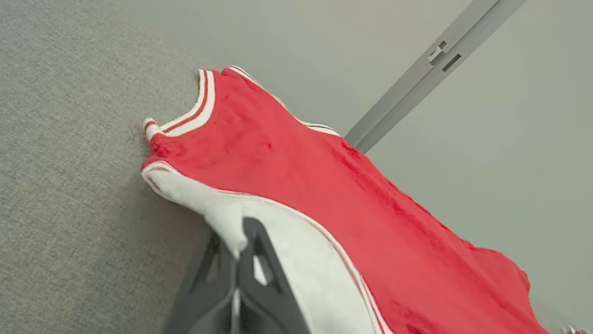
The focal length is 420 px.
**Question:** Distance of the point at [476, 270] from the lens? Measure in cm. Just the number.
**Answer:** 34.4

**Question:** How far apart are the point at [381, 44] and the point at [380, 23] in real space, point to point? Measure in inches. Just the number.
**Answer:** 1.3

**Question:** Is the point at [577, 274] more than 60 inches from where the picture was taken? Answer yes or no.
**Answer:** no

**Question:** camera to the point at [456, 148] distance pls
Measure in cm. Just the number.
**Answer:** 84.5

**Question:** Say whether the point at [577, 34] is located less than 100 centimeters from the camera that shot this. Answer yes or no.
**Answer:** yes

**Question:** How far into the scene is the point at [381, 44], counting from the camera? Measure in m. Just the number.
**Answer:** 0.730

